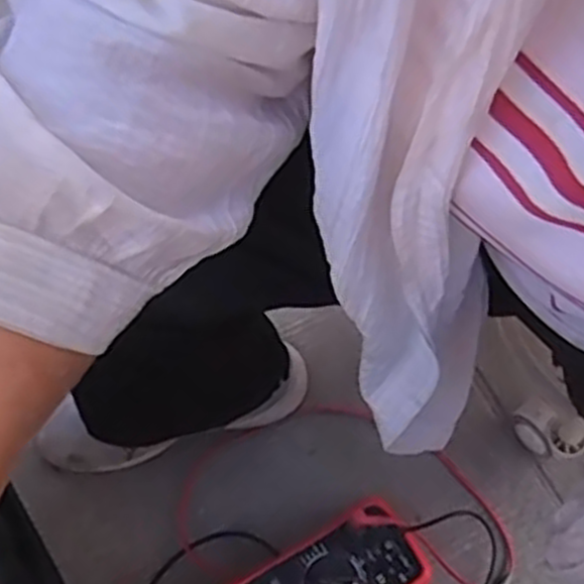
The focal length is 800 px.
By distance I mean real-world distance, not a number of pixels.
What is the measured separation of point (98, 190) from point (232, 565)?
1.867ft

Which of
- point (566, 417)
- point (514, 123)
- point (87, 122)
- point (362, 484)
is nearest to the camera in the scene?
point (514, 123)

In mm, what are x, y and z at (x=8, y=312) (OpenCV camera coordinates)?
(-90, 6, 261)

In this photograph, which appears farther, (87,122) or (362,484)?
(362,484)

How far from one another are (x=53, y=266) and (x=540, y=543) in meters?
0.619

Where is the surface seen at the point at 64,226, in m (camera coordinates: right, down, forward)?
(-0.074, -0.021, 0.268)

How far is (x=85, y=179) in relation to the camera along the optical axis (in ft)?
0.866

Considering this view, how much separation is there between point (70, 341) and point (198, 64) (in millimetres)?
111

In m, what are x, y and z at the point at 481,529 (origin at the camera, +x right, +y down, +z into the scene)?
(0.180, 0.225, 0.751)

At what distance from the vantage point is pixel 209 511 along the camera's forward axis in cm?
77.6

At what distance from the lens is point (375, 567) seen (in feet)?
2.287

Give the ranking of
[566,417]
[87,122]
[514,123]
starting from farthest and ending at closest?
[566,417] > [87,122] > [514,123]

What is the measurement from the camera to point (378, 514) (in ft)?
2.328

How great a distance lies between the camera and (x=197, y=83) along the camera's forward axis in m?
0.301

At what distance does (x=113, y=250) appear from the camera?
0.283m

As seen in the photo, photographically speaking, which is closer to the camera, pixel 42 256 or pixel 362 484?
pixel 42 256

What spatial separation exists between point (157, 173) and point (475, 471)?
58.0cm

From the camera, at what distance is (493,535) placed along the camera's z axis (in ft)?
2.456

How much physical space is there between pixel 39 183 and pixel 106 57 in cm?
5.4

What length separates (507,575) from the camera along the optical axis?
28.63 inches

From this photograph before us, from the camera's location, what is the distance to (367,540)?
0.708 meters
